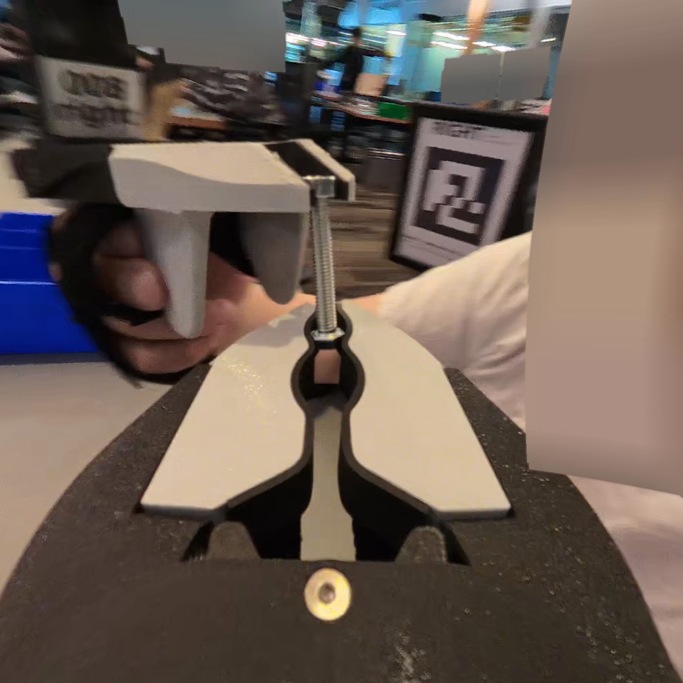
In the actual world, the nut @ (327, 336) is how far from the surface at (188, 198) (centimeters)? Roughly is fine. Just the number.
5
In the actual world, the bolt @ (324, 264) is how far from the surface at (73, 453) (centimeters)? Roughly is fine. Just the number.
37
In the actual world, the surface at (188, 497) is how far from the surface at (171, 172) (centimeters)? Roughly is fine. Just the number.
8
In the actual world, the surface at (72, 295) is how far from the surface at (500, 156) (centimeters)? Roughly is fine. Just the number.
67
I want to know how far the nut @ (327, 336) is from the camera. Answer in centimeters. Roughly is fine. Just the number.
11
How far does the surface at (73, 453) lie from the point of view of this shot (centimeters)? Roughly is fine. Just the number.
35
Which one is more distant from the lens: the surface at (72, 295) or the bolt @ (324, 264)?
surface at (72, 295)
